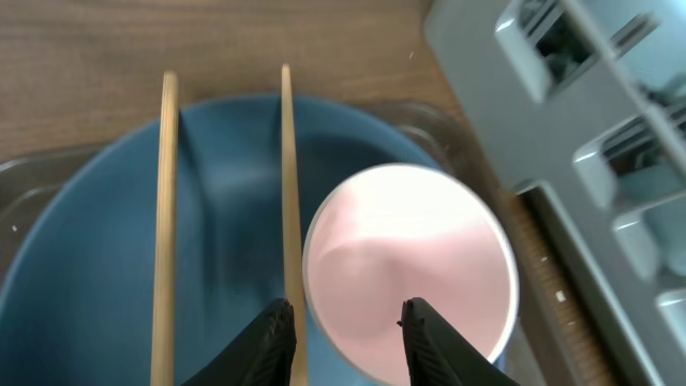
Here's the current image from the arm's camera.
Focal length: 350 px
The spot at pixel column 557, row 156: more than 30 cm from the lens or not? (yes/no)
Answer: no
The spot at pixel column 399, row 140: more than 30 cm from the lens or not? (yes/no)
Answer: no
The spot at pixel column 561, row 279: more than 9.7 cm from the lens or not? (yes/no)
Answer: yes
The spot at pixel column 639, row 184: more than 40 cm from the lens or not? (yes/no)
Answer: no
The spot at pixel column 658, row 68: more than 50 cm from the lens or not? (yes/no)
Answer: no
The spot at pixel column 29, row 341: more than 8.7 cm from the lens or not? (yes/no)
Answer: yes
